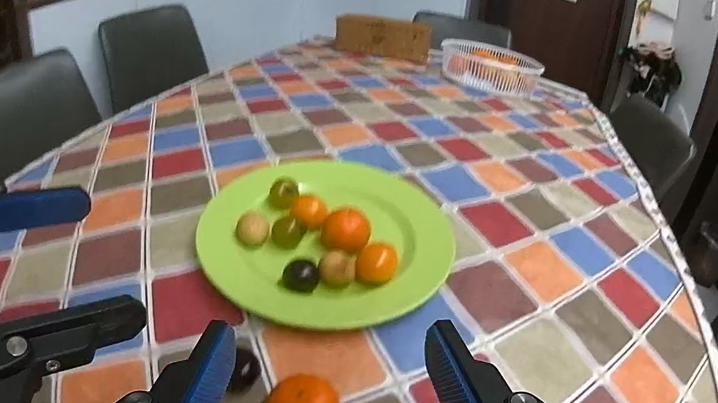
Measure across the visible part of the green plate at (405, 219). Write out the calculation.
Physical span ≈ 21.1 cm
Edges: (195, 240), (454, 250)
Span in pixels = √((454 − 195)² + (250 − 240)²) = 259 px
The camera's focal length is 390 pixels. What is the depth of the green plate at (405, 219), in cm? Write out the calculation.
Depth = focal length × physical span ÷ span in pixels = 390 × 21.1 ÷ 259 = 31.8 cm
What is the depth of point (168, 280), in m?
0.28
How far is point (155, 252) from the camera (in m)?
0.31
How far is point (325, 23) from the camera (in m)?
1.92
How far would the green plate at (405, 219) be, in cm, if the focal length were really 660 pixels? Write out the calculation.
Depth = focal length × physical span ÷ span in pixels = 660 × 21.1 ÷ 259 = 53.8 cm
